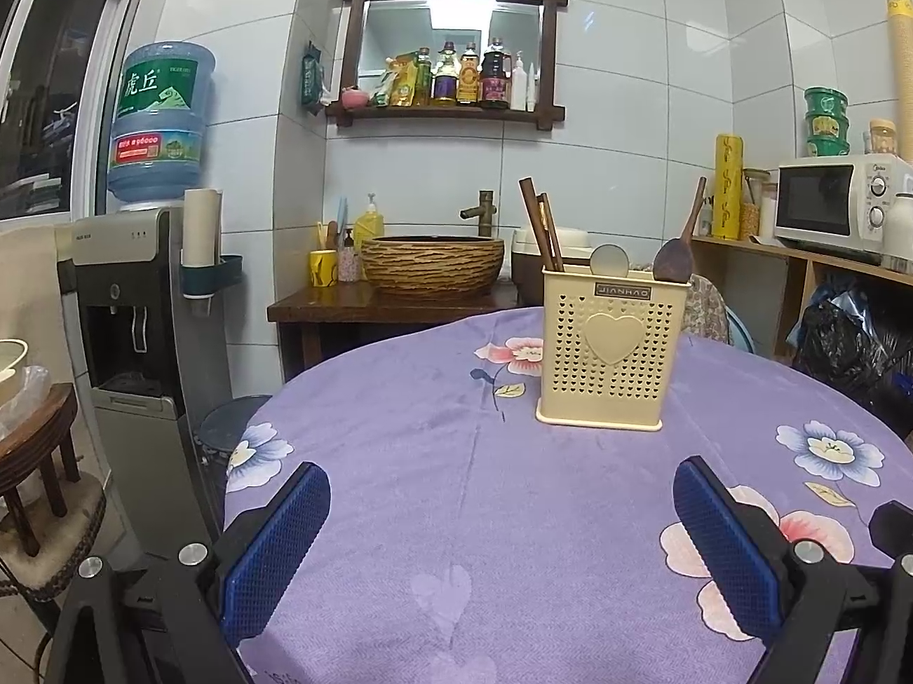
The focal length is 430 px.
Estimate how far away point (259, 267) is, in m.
0.95
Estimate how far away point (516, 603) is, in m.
0.21
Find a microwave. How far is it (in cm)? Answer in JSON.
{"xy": [833, 200], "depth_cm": 81.8}
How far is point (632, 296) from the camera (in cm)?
38.3
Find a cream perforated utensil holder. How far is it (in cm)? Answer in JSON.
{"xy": [611, 333], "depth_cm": 39.7}
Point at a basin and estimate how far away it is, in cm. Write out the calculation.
Pixel: (428, 263)
Opposite edges: (433, 235), (433, 293)
Size in the image = 293 - 235 = 58 px
Actual size ≈ 13.7 cm
Distance = focal length · actual size / size in the image = 430 · 13.7 / 58 = 101.6 cm
